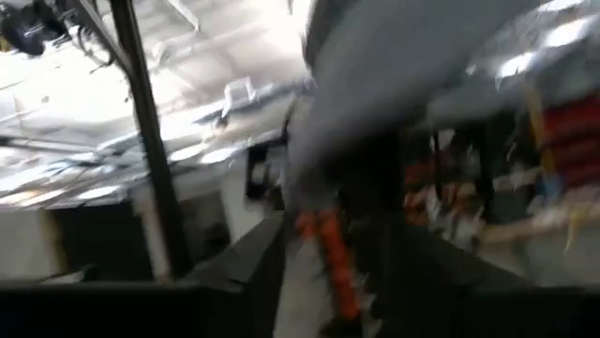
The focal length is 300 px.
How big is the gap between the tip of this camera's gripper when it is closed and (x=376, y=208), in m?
0.09

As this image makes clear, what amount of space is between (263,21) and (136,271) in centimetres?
258.5

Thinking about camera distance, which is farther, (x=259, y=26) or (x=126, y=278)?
(x=259, y=26)

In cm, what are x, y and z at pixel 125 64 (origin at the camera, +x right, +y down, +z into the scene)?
(-34.7, -20.9, 59.1)

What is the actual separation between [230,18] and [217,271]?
311.2 cm

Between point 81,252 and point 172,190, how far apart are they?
217.6 centimetres

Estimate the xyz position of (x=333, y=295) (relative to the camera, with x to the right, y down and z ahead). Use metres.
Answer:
(0.269, 1.053, 2.552)

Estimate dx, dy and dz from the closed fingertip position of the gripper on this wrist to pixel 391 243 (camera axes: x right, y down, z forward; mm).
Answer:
(16, 3, -18)

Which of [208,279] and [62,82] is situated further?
[62,82]

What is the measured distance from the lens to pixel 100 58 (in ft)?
8.21

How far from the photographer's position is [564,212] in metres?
1.86

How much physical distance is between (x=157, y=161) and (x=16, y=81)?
313.0 centimetres

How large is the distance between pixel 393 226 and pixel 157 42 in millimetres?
3253

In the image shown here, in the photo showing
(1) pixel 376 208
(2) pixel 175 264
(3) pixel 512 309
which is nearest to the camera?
(3) pixel 512 309

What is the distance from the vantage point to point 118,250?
2529mm

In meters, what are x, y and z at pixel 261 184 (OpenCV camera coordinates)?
(-0.034, 0.012, 0.253)

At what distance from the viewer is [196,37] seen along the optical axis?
2.85 meters

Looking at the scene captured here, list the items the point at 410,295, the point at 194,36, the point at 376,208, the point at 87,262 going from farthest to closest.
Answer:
the point at 194,36, the point at 87,262, the point at 376,208, the point at 410,295

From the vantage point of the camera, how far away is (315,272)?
263.4 centimetres

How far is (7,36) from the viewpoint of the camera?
2032 millimetres

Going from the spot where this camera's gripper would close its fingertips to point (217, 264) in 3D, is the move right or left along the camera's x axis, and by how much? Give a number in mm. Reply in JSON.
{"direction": "left", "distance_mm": 29}

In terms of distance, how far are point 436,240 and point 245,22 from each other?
316.2cm

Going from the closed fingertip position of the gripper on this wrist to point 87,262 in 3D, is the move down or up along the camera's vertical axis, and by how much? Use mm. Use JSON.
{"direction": "down", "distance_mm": 662}

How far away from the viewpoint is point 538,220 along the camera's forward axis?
1.89 meters

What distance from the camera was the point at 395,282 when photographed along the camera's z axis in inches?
3.51

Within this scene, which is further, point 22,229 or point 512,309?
point 22,229

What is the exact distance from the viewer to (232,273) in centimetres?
6.3
